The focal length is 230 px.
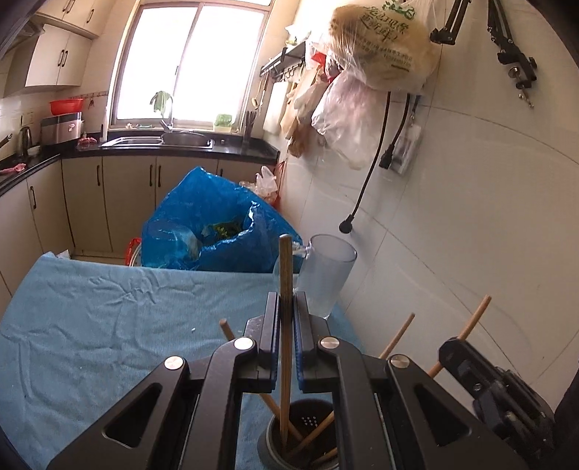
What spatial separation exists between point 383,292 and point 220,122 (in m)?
1.694

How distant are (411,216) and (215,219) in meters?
0.550

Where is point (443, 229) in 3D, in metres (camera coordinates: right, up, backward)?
(0.280, 0.012, -0.344)

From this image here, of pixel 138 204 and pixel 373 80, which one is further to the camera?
pixel 138 204

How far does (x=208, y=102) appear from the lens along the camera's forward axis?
58.82 inches

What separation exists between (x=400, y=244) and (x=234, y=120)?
1638 mm

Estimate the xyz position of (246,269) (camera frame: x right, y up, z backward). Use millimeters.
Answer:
(-102, -82, -524)

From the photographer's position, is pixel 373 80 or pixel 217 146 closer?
pixel 373 80

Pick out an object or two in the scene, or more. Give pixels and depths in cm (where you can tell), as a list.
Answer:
- white tiled wall (473, 214): 28.3 cm
- blue cloth (104, 318): 25.9 cm
- dark utensil holder (264, 444)
- dangling plug (346, 227): 59.3 cm
- clear glass mug (325, 274)
- brown chopstick (285, 259)

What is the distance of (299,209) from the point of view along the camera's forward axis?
3.143 feet

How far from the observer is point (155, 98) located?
1.125m

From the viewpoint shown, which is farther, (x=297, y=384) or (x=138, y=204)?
(x=138, y=204)

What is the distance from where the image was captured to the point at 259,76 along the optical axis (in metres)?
1.415

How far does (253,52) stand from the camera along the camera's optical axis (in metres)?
1.364

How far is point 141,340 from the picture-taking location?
0.851 feet

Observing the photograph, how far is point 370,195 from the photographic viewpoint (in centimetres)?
54.0

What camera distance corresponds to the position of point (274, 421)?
0.148 metres

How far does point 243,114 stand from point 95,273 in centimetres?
160.4
